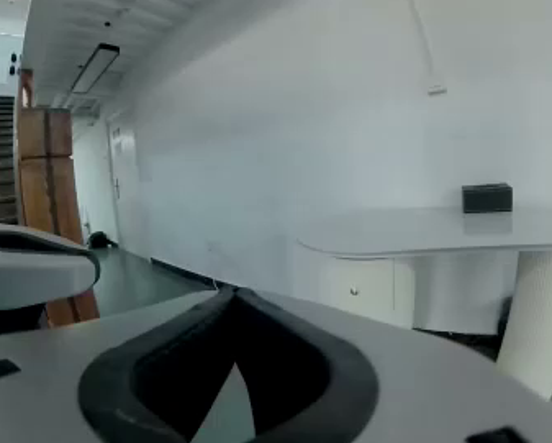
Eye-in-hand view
the surface at column 372, row 238-the surface at column 367, row 173 closer to camera: the surface at column 372, row 238
the surface at column 182, row 31 distance to camera: 1.82 m
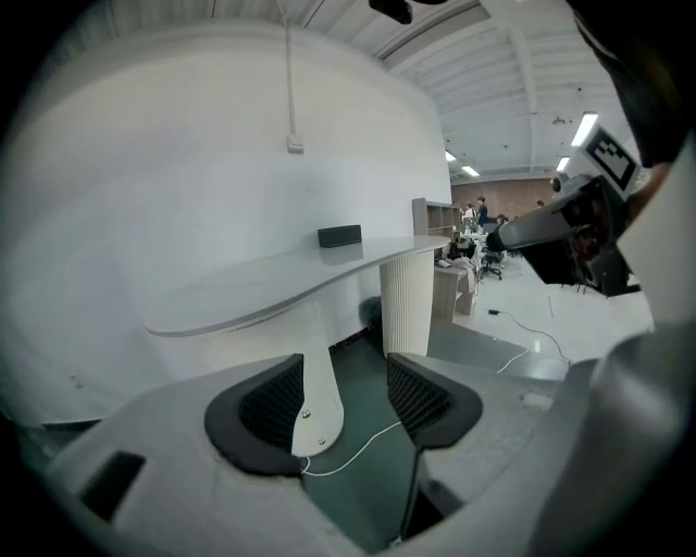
the surface at column 437, row 298-the surface at column 345, row 356 closer to camera: the surface at column 345, row 356
the surface at column 291, row 177 distance to camera: 0.77 m
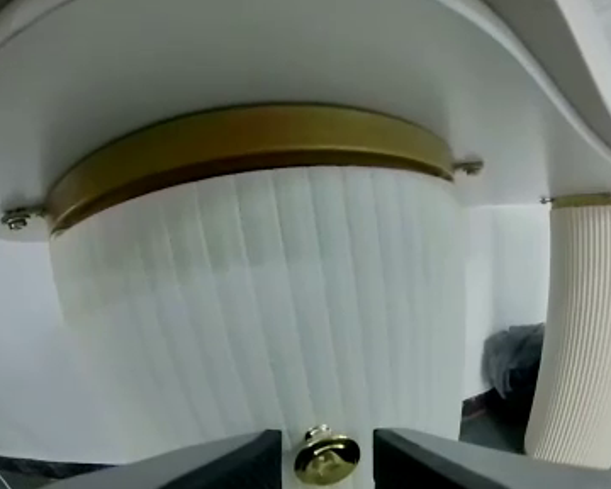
the surface at column 299, row 362 distance to camera: 0.11 m
